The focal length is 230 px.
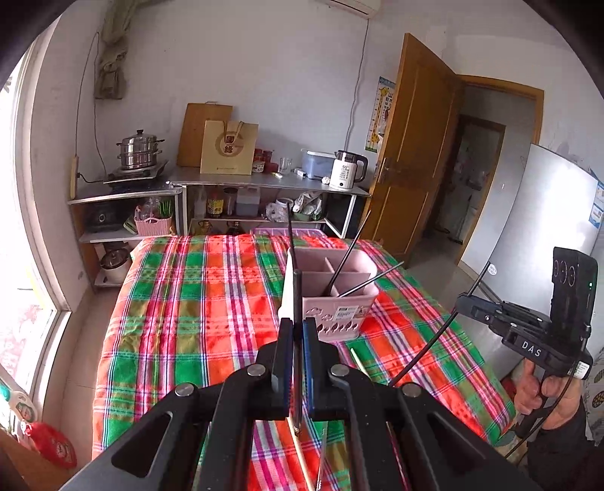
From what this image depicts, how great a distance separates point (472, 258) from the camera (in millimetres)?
2381

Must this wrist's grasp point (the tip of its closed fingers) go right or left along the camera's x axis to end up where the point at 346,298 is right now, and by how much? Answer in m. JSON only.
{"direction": "right", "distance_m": 0.073}

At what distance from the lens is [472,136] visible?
235.9 cm

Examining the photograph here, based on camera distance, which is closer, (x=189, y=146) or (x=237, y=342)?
(x=237, y=342)

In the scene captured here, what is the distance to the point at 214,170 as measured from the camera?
1209mm

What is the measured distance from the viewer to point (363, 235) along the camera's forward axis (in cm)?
161.6

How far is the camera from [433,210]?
300.1 centimetres

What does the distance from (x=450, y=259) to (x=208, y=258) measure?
3.19 metres

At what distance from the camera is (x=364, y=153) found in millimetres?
1718

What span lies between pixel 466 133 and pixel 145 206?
4002 millimetres

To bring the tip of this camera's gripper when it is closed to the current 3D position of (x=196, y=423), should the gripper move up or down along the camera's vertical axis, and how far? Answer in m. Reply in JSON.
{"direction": "down", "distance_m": 0.018}

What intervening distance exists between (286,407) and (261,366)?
20 millimetres

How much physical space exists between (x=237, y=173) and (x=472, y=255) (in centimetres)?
286.1

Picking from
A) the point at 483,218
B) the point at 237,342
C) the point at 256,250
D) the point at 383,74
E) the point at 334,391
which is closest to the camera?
the point at 334,391

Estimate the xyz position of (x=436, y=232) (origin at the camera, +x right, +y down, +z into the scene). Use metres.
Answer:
(2.208, -0.514, 3.248)

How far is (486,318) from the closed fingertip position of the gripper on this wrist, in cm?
18.2

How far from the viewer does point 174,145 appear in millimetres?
1239

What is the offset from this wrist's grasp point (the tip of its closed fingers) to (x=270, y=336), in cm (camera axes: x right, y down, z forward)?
(-5.2, 9.2, 26.4)

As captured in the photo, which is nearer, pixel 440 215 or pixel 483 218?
pixel 483 218

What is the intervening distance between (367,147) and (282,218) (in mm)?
947

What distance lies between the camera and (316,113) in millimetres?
1422

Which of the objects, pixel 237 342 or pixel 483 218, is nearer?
pixel 237 342

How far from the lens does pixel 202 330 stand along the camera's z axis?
0.37 meters

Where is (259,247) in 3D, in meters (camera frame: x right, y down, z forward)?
(-0.111, -0.048, 0.637)

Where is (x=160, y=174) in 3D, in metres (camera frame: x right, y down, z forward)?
(-0.802, -0.519, 1.089)

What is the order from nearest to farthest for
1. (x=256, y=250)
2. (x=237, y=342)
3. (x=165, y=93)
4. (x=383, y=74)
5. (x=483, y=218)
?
1. (x=237, y=342)
2. (x=256, y=250)
3. (x=165, y=93)
4. (x=383, y=74)
5. (x=483, y=218)

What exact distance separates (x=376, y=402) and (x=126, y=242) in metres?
1.63
